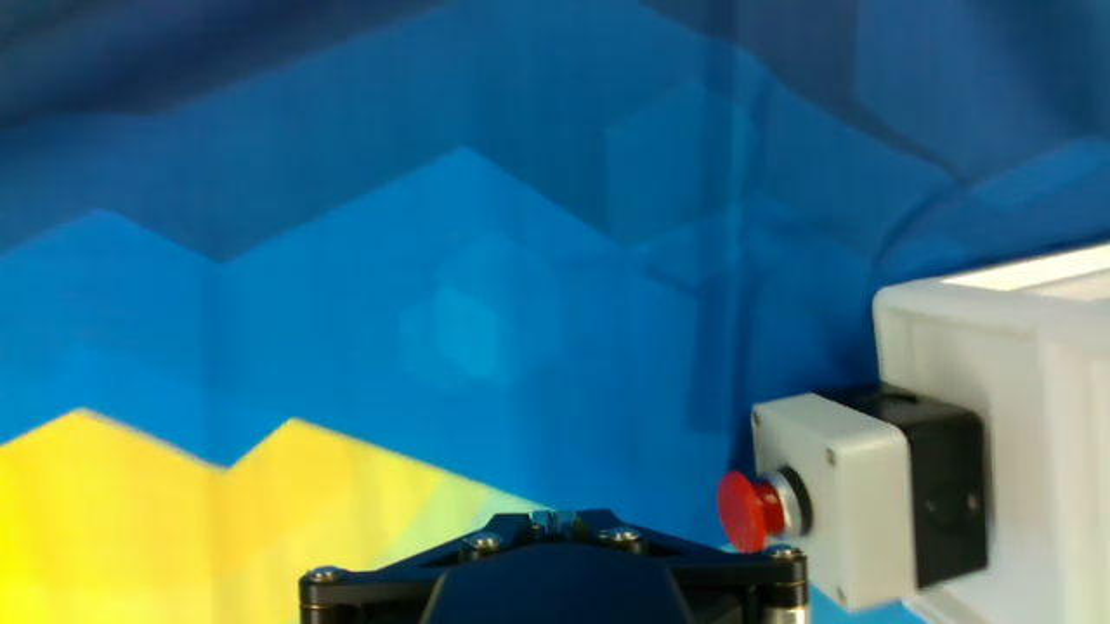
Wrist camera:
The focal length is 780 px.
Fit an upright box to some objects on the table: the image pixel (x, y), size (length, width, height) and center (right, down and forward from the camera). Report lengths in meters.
- red emergency stop button: [750, 513], [0.031, 0.018, 0.045], [0.084, 0.086, 0.350] m

